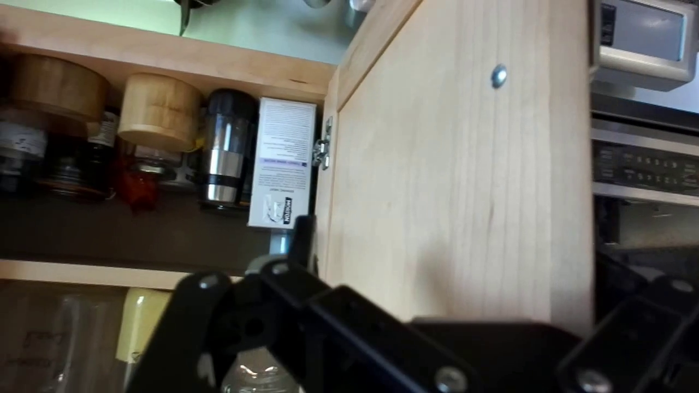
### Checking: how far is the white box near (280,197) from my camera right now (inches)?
19.3 inches

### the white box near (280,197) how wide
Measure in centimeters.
6.9 centimeters

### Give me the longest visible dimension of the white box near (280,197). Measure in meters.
0.162 meters

